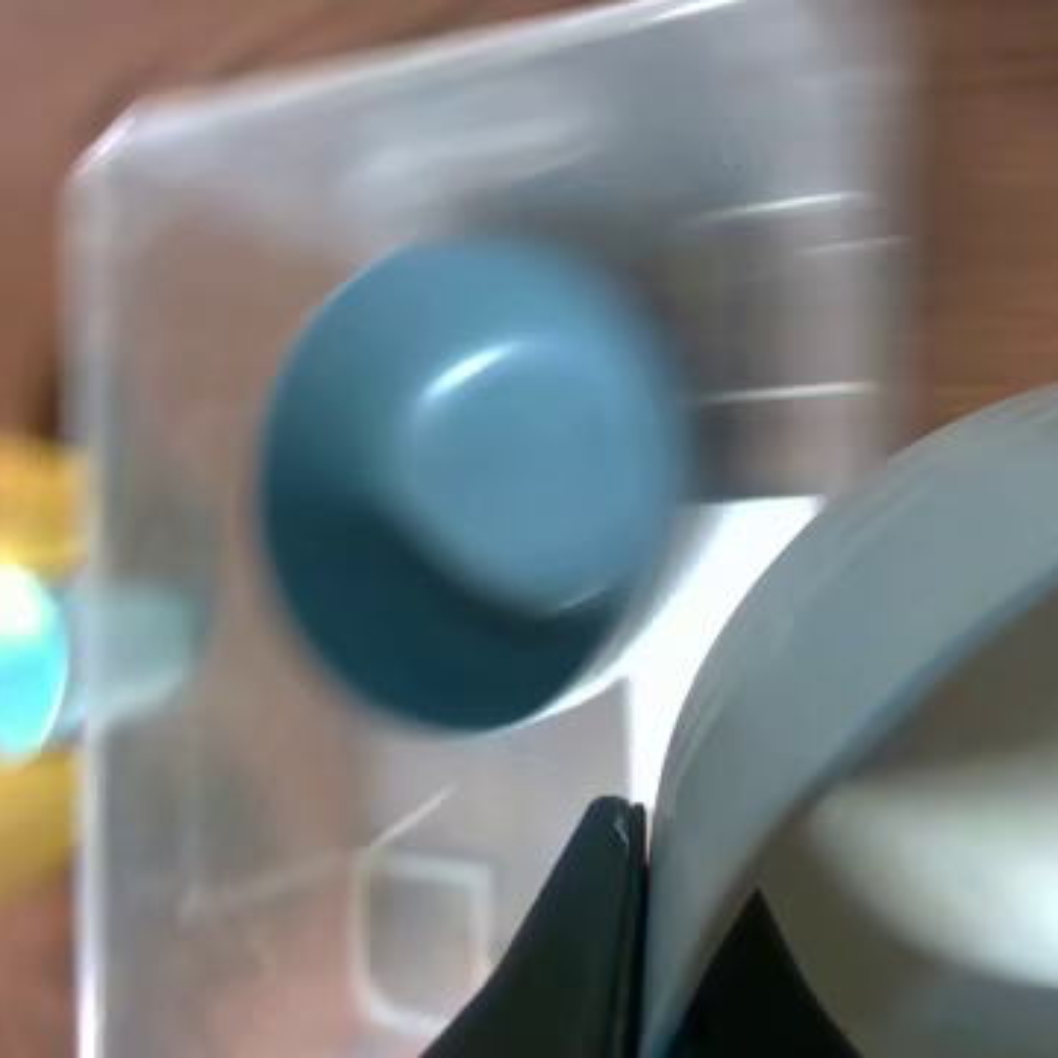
will need to grip the light blue cup located at (x=471, y=445), how wide is it
(1) 14.9 cm (2) 7.5 cm
Answer:
(1) 14.9 cm
How far is the light blue cup located at (x=471, y=445) from where the picture was taken?
(1) 37.5 cm (2) 20.6 cm
Answer:
(1) 37.5 cm
